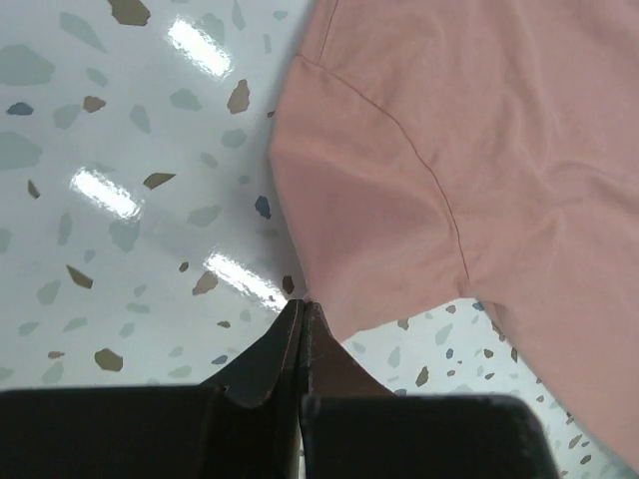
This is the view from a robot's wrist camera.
Guess how far pixel <539, 108> is from the lens. Use cm. Tell me briefly.
29.1 centimeters or so.
Guess how far pixel <89, 357> is from the lens. Use cm. Tell me briefly.
24.8 centimeters or so.
Guess how far pixel <266, 340> is from the lens. Use cm. Tell me briefly.
10.1 centimeters or so.
Guess how far pixel <29, 249> is from the lens. Use cm. Tell me briefly.
22.2 centimeters or so.
Guess how far pixel <205, 91> is from the lens. Use cm. Tell me briefly.
22.6 centimeters or so.
Guess how far pixel <55, 211> is from the lens. Use cm. Tell me briefly.
22.0 centimeters or so.
How far back from the lens is pixel <262, 164>? Use cm. Tell me briefly.
Depth: 24.7 centimeters.
